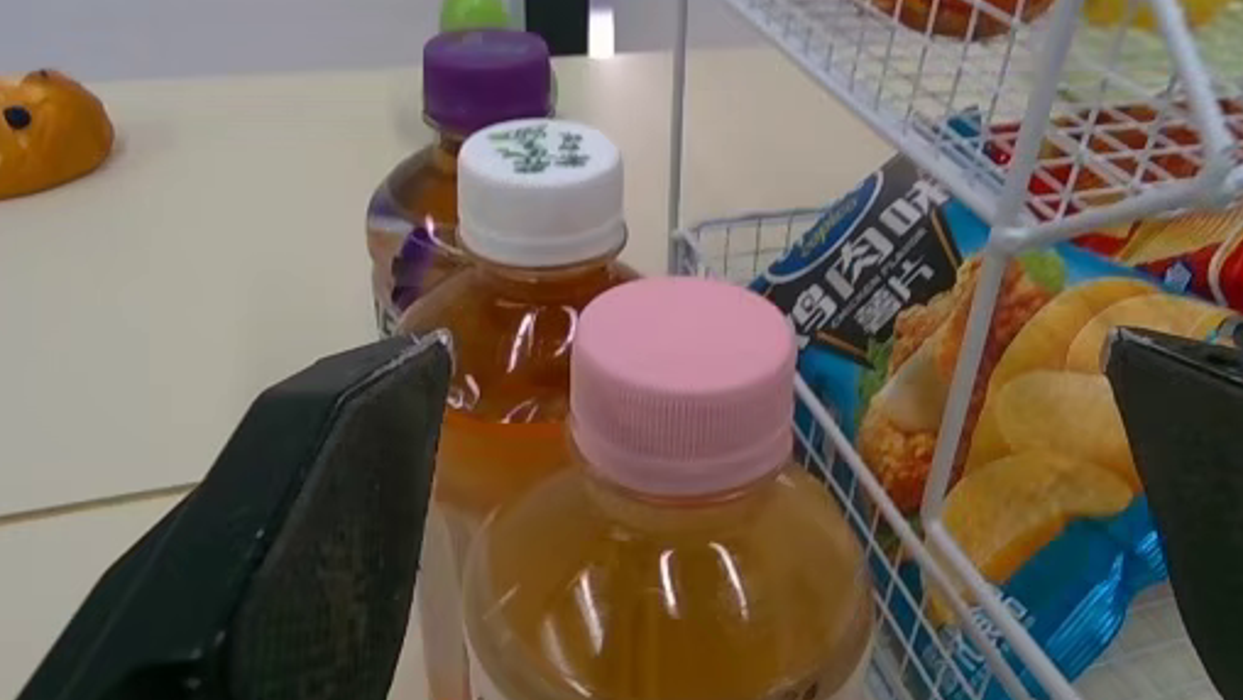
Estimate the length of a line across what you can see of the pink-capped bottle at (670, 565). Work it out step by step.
Real size ≈ 5.6 cm
Edges: (468, 565), (864, 565)
Apparent size = 864 − 468 = 396 px
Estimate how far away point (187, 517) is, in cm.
6.3
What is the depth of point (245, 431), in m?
0.072
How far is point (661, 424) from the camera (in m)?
0.117
